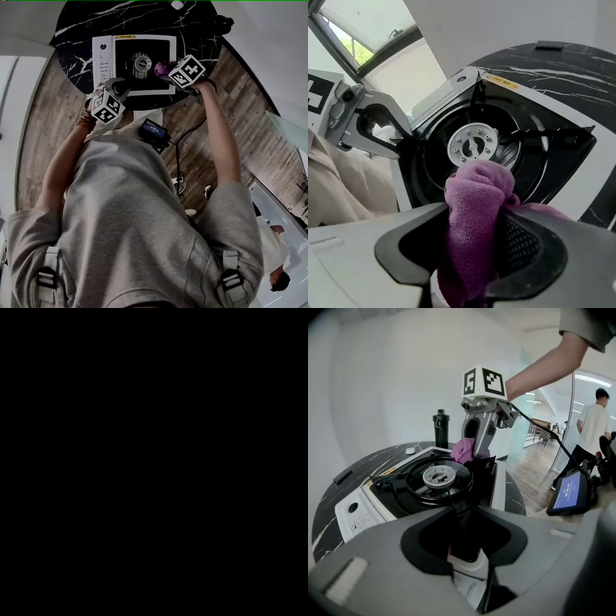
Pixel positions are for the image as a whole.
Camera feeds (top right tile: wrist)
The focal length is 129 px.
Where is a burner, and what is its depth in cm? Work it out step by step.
Position in the image: (472, 145)
Edges: (447, 149), (497, 137)
Size in the image = √((497 - 447)² + (149 - 137)²) = 51 px
True size ≈ 6.9 cm
Depth = focal length · true size / size in the image = 129 · 6.9 / 51 = 17.5 cm
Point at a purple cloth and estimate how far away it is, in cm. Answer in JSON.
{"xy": [474, 211], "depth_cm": 7.7}
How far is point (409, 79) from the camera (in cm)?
113.7
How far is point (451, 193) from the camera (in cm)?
9.1
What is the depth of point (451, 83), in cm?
27.1
